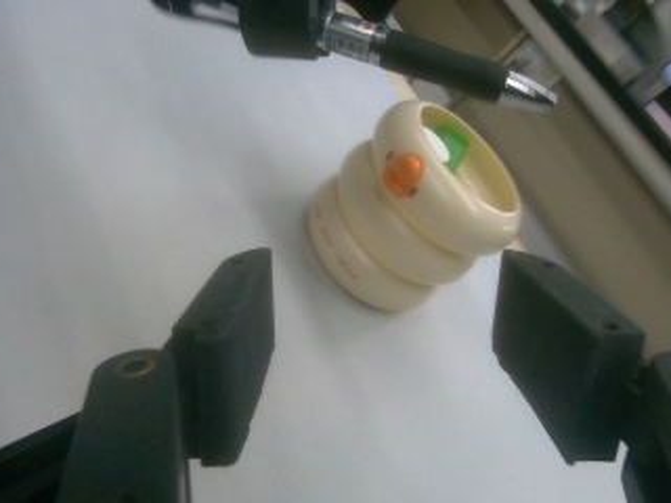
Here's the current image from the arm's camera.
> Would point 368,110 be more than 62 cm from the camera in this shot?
no
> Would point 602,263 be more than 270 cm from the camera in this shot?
no
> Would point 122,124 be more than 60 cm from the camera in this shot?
no
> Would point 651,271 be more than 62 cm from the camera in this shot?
yes
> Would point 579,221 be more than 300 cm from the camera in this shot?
no
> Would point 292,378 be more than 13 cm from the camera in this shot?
yes
